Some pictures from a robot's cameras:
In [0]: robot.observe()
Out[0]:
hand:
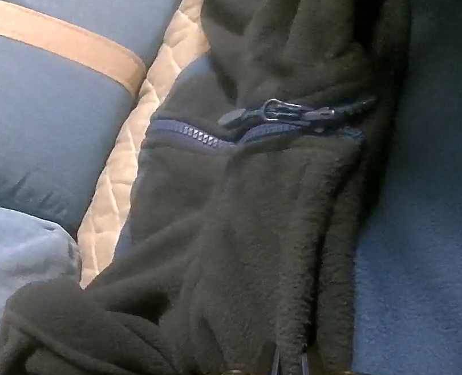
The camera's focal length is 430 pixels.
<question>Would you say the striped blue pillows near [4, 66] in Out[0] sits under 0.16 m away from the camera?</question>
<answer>No.</answer>
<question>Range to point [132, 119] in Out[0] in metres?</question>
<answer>0.438 m.</answer>
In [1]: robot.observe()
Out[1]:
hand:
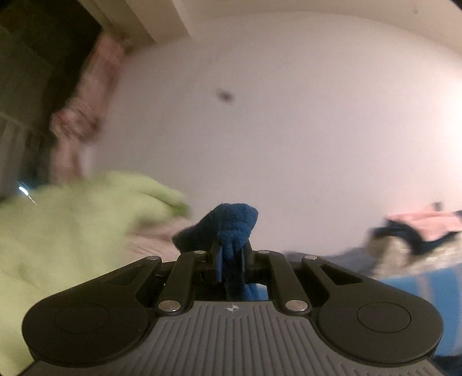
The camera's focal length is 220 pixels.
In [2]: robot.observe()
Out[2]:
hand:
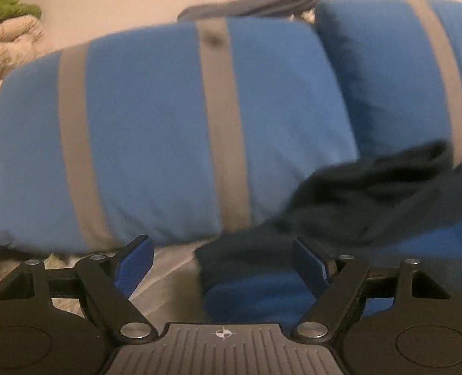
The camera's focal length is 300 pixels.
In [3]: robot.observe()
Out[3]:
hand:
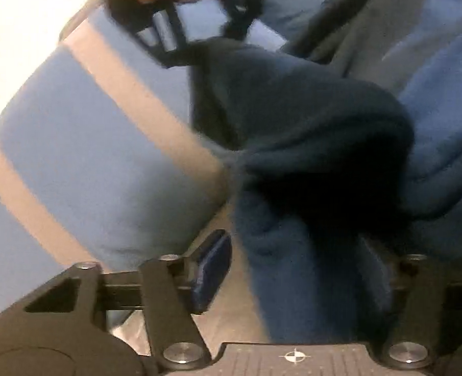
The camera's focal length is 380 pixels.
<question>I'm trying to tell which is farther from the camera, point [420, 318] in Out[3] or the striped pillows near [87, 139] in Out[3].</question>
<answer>The striped pillows near [87, 139] in Out[3].</answer>
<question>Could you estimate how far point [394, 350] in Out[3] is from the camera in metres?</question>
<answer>0.060 m.</answer>
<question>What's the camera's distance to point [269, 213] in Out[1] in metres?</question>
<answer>0.675 m.</answer>
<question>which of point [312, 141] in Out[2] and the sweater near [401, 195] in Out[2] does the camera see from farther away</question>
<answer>Point [312, 141] in Out[2].</answer>
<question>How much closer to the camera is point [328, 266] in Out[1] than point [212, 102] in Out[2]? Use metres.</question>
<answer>0.292 m.</answer>
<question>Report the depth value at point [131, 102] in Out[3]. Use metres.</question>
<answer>0.450 m.</answer>
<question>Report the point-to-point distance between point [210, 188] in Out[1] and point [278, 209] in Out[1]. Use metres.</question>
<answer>0.235 m.</answer>
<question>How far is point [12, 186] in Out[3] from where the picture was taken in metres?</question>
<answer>0.454 m.</answer>
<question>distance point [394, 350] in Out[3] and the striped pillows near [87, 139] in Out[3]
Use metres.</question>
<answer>0.452 m.</answer>
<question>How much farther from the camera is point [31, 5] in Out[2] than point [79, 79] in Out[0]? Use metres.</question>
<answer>0.141 m.</answer>
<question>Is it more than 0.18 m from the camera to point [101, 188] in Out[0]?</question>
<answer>Yes.</answer>
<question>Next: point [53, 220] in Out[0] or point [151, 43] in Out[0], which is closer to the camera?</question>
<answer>Point [53, 220] in Out[0].</answer>
